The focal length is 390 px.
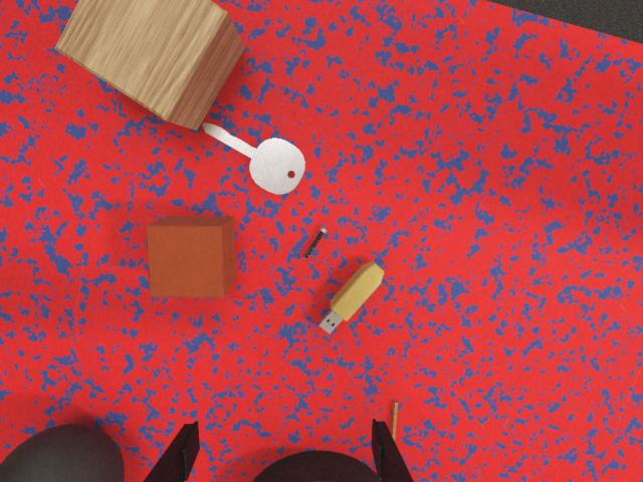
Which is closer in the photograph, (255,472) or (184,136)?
(184,136)

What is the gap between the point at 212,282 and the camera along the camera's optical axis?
0.601 ft

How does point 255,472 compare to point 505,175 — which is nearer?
point 505,175

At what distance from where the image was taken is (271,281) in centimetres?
22.0

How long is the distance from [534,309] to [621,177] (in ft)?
0.28

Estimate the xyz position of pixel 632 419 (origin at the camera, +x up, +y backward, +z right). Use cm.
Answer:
(-11.2, -24.7, 19.6)

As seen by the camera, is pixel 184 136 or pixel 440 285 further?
pixel 440 285

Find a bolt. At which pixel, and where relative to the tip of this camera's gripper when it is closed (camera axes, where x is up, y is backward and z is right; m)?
(315, 242), offset (0.074, -0.062, 0.011)

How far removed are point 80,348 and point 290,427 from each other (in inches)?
5.09

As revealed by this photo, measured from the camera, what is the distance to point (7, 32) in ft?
0.62

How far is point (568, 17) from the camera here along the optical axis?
1012 millimetres

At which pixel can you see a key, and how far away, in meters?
[266,160], 0.204 meters

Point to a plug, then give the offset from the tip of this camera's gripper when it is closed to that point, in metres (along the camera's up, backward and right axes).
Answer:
(352, 295), offset (0.045, -0.059, 0.030)

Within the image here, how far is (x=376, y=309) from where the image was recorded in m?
0.23

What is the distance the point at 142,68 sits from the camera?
0.498ft

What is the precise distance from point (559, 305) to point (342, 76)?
0.18 m

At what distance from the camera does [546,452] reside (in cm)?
24.9

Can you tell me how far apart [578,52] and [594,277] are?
124 mm

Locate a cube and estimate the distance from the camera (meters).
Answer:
(191, 256), 0.180 meters

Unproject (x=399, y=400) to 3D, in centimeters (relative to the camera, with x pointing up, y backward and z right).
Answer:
(-9.6, -23.7, 4.7)

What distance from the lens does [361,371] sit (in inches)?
9.16
